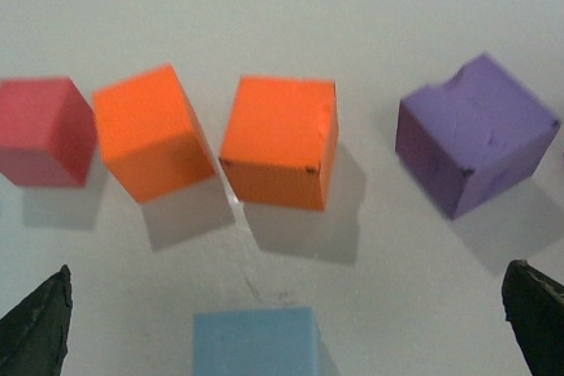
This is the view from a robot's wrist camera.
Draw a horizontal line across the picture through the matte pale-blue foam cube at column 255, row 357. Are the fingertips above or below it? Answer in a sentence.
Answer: The fingertips appear above the matte pale-blue foam cube at column 255, row 357 in the picture.
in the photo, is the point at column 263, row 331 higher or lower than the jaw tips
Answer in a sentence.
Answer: The point at column 263, row 331 is lower in the photo.
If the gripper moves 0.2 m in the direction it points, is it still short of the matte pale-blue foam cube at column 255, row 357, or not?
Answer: no
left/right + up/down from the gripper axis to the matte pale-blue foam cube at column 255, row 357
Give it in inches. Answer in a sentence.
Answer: Aligning the claw with the matte pale-blue foam cube at column 255, row 357 in the tool frame takes 0.3 in right and 5.1 in down.
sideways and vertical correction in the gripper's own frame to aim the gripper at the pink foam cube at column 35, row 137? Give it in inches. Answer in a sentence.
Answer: In gripper coordinates, pointing the fingers straight at the pink foam cube at column 35, row 137 calls for a shift of 5.3 in left and 3.5 in down.
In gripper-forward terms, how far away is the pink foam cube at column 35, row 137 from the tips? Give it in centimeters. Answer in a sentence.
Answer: In the pointing direction, the distance still to close between the jaws and the pink foam cube at column 35, row 137 is 23.1 cm.
